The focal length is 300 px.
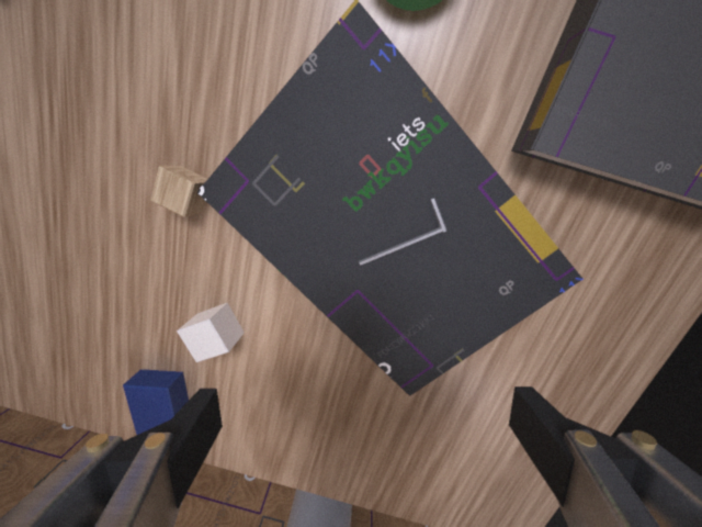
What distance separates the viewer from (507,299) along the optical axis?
20.9cm

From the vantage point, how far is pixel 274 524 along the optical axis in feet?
1.55

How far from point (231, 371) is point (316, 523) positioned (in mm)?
281

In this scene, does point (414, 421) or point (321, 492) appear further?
point (321, 492)

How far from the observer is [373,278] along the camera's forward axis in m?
0.21

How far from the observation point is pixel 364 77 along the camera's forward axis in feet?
0.57

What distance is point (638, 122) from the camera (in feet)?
0.54

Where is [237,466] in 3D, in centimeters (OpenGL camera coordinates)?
(-11.7, -20.9, -31.4)

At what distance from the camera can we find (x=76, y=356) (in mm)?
287

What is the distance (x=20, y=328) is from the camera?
282 mm

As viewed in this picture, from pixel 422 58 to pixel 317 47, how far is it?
0.07 metres

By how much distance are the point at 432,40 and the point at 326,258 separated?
151 millimetres

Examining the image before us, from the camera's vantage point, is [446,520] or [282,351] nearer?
[282,351]

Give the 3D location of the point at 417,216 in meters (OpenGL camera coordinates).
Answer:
(0.043, 0.030, -0.197)

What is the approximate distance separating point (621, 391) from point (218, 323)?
0.33 m

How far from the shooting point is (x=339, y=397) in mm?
276

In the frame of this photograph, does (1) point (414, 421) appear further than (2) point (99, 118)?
Yes
